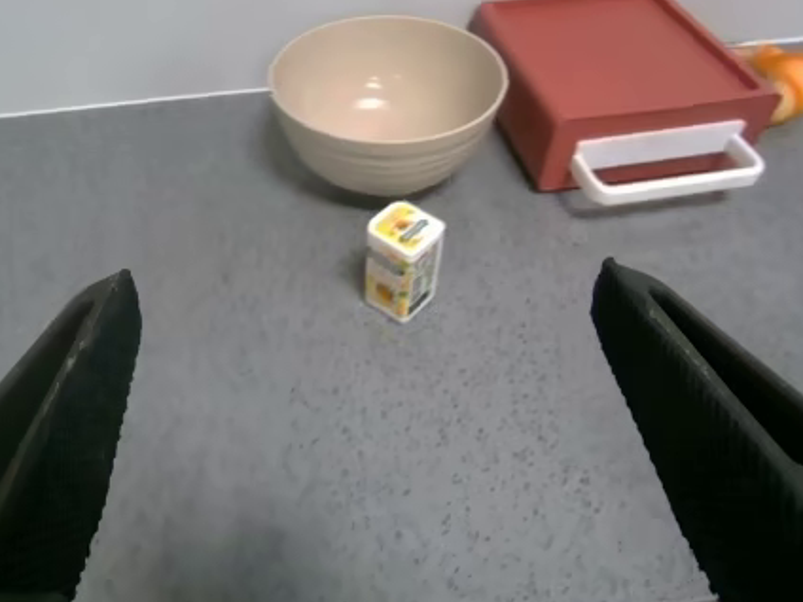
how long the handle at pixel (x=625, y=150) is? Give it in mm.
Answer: 157 mm
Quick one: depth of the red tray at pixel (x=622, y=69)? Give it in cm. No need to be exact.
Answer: 54 cm
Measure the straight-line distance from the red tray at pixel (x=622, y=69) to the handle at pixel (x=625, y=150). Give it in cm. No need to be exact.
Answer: 9 cm
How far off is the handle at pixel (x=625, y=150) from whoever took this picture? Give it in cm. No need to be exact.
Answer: 52 cm
